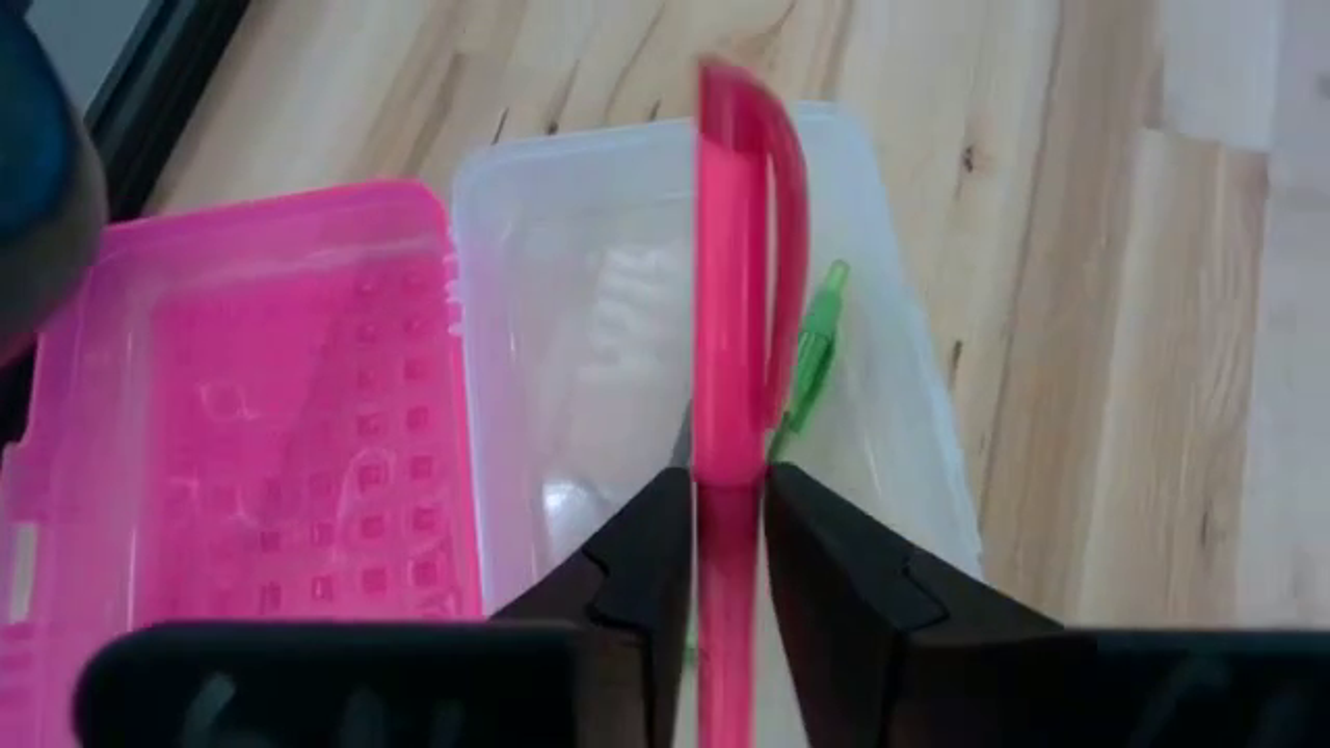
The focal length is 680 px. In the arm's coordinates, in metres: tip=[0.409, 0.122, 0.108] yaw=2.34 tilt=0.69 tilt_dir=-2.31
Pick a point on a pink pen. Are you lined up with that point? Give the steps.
Pink pen: pixel (728, 294)
Where the gripper would land if lowered straight down: (731, 498)
Offset right in the picture ≈ 0.000 m
Offset up in the picture ≈ 0.025 m
Picture right, in the arm's axes = (cos(yaw), sin(yaw)) = (cos(2.34), sin(2.34)) = (-0.696, 0.718)
Picture up, in the arm's axes = (-sin(yaw), cos(yaw)) = (-0.718, -0.696)
Move = offset right * picture right + offset up * picture up = 0.000 * (-0.696, 0.718) + 0.025 * (-0.718, -0.696) = (-0.018, -0.017) m
Goal = tip + move = (0.409, 0.122) + (-0.018, -0.017) = (0.391, 0.105) m
Length of the move = sqrt((-0.018)^2 + (-0.017)^2) = 0.025 m
Lined up (within 0.02 m)? 0.025 >= 0.02, so no
